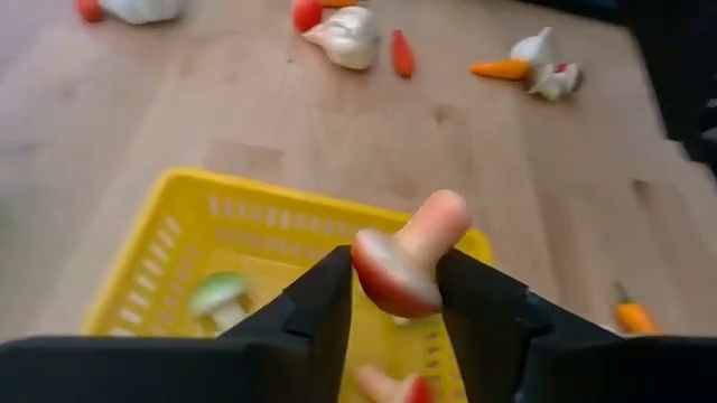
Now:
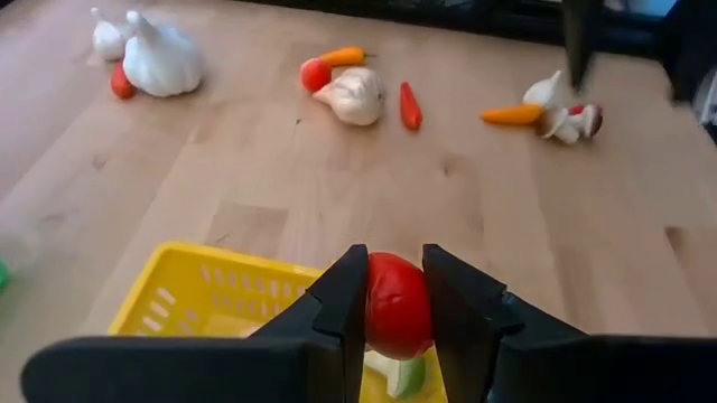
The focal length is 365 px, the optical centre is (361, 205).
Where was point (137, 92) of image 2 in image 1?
[107, 16]
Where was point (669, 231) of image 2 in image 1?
[636, 183]
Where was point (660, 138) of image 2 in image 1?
[630, 100]
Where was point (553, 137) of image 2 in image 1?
[538, 93]
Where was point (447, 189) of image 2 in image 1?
[440, 137]
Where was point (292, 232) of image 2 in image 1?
[289, 171]
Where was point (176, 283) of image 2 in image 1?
[181, 213]
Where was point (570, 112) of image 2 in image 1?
[555, 70]
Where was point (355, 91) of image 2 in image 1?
[353, 31]
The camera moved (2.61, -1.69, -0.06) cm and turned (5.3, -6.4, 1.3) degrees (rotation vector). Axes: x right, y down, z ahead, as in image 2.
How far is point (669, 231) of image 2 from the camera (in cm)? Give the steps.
Same point in image 1: (636, 183)
Lens distortion: small
Without the rotation = (636, 183) rotated by (-5.3, 6.4, -1.3) degrees = (705, 209)
Parallax in x = 705 - 669 = 36 px
Pixels from centre = 705 - 361 = 344 px
Depth = (focal length × move right - pixels from centre × move ahead) / parallax = (365 × 2.61 - 344 × (-0.06)) / 36 = (952.65 - (-20.64)) / 36 = 973.29 / 36 = 27.0 cm
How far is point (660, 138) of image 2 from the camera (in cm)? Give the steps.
Same point in image 1: (630, 100)
Lens distortion: small
Without the rotation = (630, 100) rotated by (-5.3, 6.4, -1.3) degrees = (689, 121)
Parallax in x = 689 - 660 = 29 px
Pixels from centre = 689 - 361 = 328 px
Depth = (focal length × move right - pixels from centre × move ahead) / parallax = (365 × 2.61 - 328 × (-0.06)) / 29 = (952.65 - (-19.68)) / 29 = 972.33 / 29 = 33.5 cm
